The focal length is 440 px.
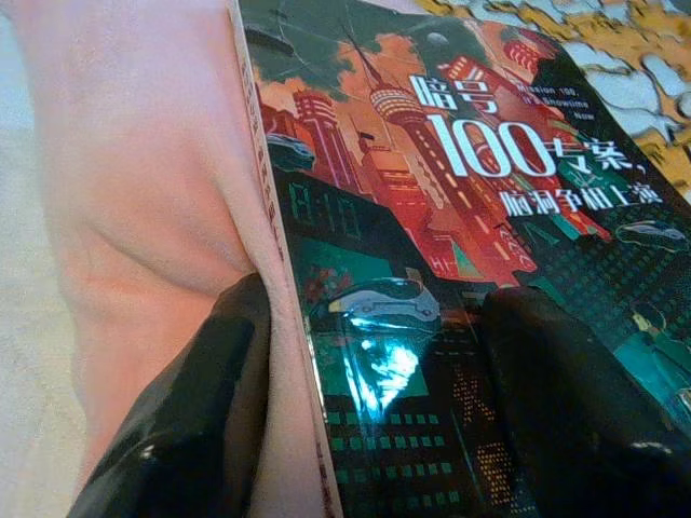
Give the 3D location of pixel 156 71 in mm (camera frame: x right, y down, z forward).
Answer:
(-55, -54, 125)

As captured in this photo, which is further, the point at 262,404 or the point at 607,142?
the point at 607,142

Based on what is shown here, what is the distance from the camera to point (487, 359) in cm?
9.6

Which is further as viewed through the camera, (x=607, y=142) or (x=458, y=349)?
(x=607, y=142)

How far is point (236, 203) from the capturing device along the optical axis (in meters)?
0.103

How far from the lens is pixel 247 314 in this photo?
82 mm

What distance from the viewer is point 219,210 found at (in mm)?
107

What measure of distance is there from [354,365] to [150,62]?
0.106 m

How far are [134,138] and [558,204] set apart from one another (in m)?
0.121

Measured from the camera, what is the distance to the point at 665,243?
0.435 feet

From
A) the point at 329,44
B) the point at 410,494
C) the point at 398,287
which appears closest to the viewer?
the point at 410,494

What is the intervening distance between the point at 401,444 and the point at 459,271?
1.74 inches

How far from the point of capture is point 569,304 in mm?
111

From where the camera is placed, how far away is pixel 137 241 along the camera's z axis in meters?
0.109

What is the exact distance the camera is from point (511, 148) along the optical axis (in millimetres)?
139

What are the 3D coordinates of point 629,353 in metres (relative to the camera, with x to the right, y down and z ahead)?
(0.069, 0.023, 0.107)

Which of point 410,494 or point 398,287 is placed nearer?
point 410,494

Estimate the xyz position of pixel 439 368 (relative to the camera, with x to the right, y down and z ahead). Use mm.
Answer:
(19, 23, 92)

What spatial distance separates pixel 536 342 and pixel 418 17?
5.49 inches

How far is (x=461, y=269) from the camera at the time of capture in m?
0.108

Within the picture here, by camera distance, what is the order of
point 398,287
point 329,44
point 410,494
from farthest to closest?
1. point 329,44
2. point 398,287
3. point 410,494

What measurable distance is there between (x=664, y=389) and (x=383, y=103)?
0.345ft

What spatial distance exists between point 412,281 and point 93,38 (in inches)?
4.78
